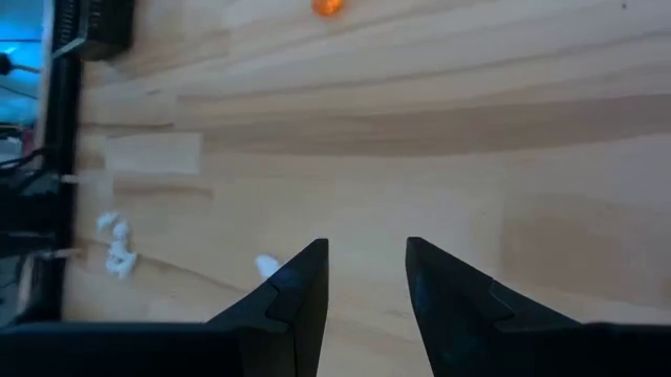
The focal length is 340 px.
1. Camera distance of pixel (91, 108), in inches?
18.8 inches
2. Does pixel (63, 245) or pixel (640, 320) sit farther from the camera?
pixel (63, 245)
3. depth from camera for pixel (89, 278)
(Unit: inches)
17.6 inches
